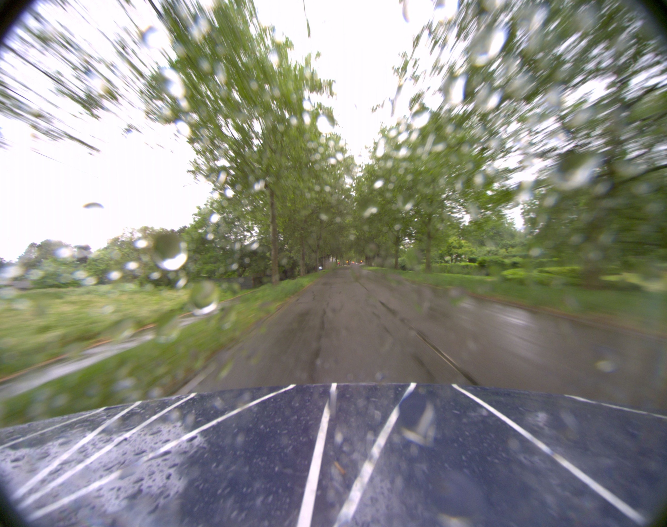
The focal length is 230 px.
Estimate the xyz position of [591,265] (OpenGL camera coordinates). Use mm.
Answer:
(9452, 13, -8619)

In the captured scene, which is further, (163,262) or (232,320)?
(163,262)

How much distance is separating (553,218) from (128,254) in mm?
79450

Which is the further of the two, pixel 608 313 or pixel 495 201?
pixel 495 201

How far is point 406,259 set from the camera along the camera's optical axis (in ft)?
178

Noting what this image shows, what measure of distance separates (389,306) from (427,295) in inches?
132

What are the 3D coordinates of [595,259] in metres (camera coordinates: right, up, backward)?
(9.50, 0.24, -8.54)

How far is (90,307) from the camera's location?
15.8 m

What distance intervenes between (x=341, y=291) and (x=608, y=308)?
32.2 ft

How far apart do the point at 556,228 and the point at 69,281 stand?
61696 millimetres

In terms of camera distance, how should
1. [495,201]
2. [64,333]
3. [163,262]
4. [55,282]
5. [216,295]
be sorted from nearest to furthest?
[64,333]
[495,201]
[216,295]
[163,262]
[55,282]

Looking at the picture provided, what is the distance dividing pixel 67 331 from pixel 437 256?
51.4 m

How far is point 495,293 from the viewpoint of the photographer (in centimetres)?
894

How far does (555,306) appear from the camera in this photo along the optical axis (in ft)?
21.1

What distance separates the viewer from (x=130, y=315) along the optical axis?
11.6 m

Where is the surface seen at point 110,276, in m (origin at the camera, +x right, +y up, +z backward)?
(-52.96, -2.40, -55.18)

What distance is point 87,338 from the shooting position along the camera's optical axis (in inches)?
387

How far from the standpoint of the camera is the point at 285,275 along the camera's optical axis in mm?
43205

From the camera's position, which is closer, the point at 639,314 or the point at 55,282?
the point at 639,314

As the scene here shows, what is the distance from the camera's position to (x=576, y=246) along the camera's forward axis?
45.4ft

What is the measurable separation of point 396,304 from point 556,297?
447 centimetres

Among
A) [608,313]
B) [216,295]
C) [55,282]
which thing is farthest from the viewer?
[55,282]

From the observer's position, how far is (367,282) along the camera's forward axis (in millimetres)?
18096
